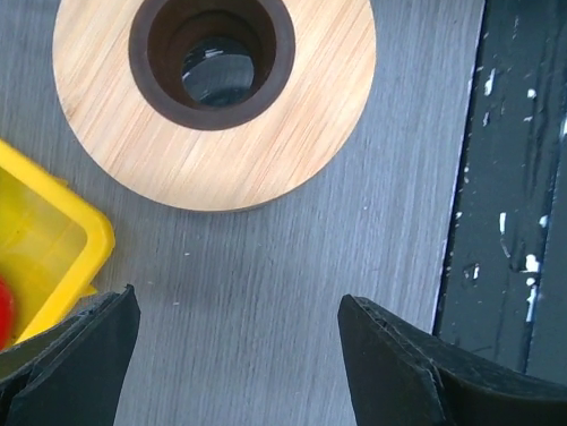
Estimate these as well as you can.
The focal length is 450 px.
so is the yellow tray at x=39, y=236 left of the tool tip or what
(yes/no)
yes

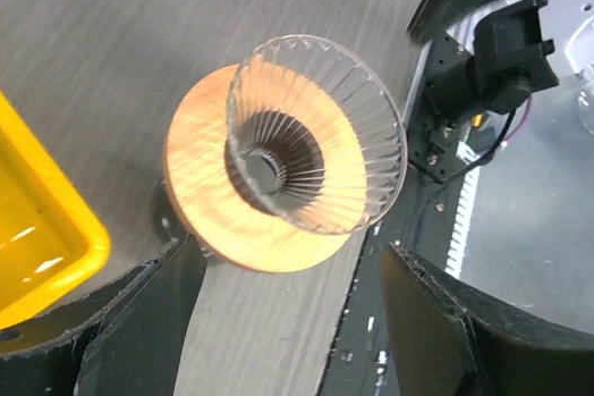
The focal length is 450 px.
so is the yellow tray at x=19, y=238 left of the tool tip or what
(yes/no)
yes

